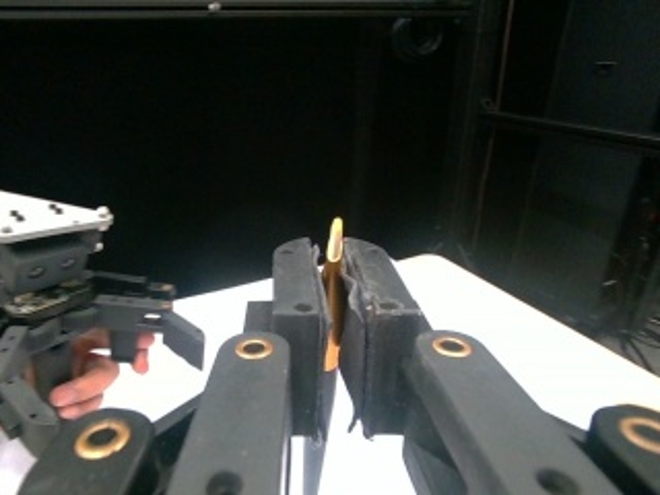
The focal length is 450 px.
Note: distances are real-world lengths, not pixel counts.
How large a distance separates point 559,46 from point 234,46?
2.967 ft

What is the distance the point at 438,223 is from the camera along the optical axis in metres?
1.636

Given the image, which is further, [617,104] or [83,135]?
[617,104]

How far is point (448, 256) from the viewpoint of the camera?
5.356 ft

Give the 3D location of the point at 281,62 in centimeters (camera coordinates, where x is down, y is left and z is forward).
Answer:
(-49.2, 13.1, 118.4)

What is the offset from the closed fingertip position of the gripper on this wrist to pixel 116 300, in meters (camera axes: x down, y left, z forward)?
(0.025, 0.135, 0.163)

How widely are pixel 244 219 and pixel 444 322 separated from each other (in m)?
0.883

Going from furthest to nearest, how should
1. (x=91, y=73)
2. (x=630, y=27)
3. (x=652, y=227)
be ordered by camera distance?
(x=652, y=227) → (x=630, y=27) → (x=91, y=73)

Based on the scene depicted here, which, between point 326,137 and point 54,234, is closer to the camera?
point 54,234

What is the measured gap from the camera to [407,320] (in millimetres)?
75

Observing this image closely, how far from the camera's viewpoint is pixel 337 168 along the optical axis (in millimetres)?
1398

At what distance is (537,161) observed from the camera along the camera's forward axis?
4.824 ft

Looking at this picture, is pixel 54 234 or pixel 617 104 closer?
pixel 54 234

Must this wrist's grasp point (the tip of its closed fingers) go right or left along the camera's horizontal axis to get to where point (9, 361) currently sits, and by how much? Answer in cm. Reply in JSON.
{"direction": "left", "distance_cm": 15.8}

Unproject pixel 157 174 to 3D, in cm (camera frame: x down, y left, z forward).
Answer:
(-18.8, 44.2, 111.0)

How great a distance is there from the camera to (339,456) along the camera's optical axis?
1.134ft

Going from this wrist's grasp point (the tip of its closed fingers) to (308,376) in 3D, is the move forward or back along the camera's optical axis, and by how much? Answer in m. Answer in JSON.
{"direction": "back", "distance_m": 0.036}

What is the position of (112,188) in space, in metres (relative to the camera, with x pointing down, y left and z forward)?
(-0.146, 0.539, 1.061)

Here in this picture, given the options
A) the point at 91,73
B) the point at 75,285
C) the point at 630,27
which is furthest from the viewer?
the point at 630,27

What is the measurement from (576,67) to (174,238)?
1.237 meters

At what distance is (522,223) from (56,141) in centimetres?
136.3

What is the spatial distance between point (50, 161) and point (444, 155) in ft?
3.867

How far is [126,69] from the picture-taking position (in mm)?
990

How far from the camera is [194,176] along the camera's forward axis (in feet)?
3.823

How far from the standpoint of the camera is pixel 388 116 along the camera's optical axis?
1423mm

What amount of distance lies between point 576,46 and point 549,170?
36.0cm

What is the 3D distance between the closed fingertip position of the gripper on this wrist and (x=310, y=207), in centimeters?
129.6
